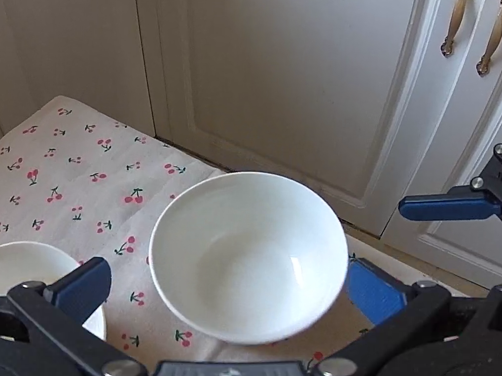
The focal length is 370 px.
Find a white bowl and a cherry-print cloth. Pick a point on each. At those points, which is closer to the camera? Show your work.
White bowl: at (248, 256), depth ≈ 24.9 cm
Cherry-print cloth: at (73, 180), depth ≈ 29.6 cm
Depths: 24.9 < 29.6
Closer to the camera: white bowl
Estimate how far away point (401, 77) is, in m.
0.523
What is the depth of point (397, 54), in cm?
50.2
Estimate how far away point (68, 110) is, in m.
0.358
